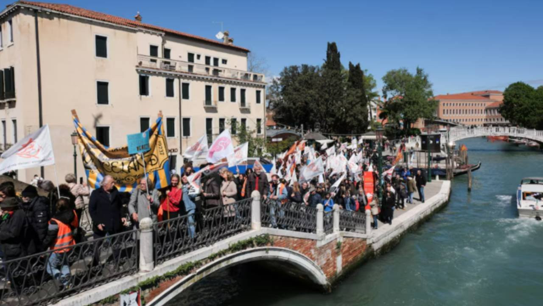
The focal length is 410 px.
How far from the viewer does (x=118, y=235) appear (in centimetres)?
623

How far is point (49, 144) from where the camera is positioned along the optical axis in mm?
7051

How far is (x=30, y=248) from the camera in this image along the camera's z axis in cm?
573

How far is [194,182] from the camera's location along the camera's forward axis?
29.2 ft

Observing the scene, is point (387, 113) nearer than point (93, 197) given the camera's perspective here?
No

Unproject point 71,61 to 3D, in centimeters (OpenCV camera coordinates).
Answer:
(-1020, -465, 2119)

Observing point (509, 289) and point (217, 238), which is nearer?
point (217, 238)

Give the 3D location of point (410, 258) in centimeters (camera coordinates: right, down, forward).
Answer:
(474, 359, 1420)

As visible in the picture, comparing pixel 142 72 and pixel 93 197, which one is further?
pixel 142 72

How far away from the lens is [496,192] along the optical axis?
26750 millimetres

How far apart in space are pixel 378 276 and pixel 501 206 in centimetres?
1310

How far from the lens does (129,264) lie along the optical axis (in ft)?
21.1

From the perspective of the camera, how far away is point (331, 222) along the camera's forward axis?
11625 mm

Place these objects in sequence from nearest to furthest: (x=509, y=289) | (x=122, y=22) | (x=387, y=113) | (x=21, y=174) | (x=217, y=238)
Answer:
(x=217, y=238) → (x=509, y=289) → (x=21, y=174) → (x=122, y=22) → (x=387, y=113)

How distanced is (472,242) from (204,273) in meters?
12.2

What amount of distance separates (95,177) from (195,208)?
1947mm

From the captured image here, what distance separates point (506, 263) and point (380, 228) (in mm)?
4079

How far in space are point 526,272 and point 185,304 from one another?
33.9 feet

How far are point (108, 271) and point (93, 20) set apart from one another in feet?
63.1

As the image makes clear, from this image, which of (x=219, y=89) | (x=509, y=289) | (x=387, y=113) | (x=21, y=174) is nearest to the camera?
(x=509, y=289)

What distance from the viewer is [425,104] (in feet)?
199

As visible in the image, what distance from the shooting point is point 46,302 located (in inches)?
211

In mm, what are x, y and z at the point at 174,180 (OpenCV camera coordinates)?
(-1740, 493, 7477)
